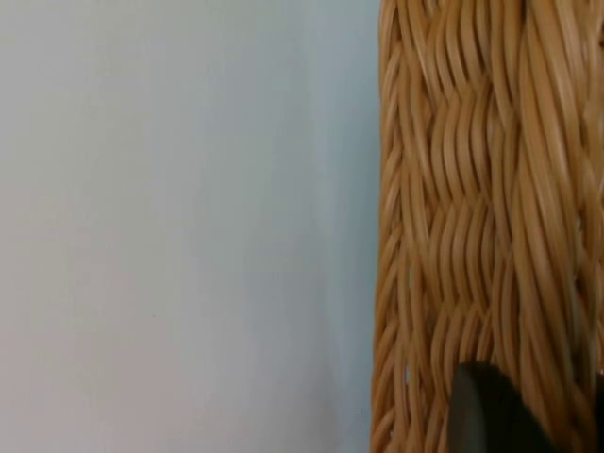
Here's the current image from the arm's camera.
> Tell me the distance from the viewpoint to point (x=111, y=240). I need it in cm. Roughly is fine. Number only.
25
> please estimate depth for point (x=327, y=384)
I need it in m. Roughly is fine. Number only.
0.32
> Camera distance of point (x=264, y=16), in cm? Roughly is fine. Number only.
33
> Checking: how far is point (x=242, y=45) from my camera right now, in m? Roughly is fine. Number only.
0.32
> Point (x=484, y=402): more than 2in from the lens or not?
Yes.
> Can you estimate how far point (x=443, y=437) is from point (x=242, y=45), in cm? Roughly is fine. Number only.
24
